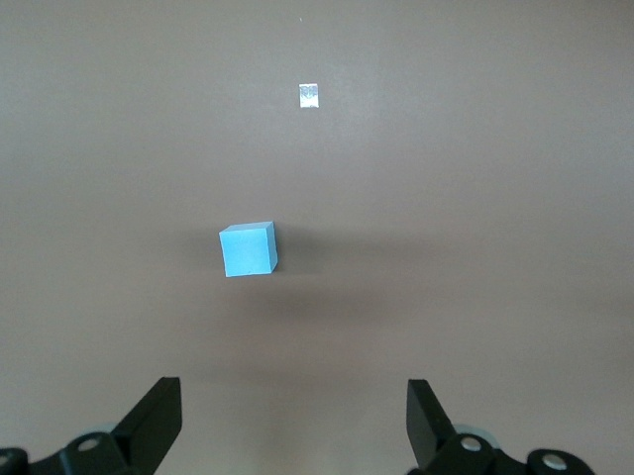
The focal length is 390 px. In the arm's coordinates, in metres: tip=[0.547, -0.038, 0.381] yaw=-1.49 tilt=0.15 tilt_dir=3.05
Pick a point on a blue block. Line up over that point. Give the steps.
Blue block: pixel (250, 251)
Going straight down, the gripper lands at: (319, 221)
Error right in the picture ≈ -0.086 m
Error up in the picture ≈ -0.025 m
Picture right, in the arm's axes = (cos(yaw), sin(yaw)) = (cos(-1.49), sin(-1.49)) = (0.081, -0.997)
Picture up, in the arm's axes = (-sin(yaw), cos(yaw)) = (0.997, 0.081)
Move = error right × picture right + error up × picture up = -0.086 × (0.081, -0.997) + (-0.025) × (0.997, 0.081) = (-0.032, 0.084) m
Goal = tip + move = (0.547, -0.038) + (-0.032, 0.084) = (0.515, 0.046) m
Length of the move = √((-0.032)² + 0.084²) = 0.090 m
Lined up to begin with (within 0.02 m)? 0.090 ≥ 0.02, so no
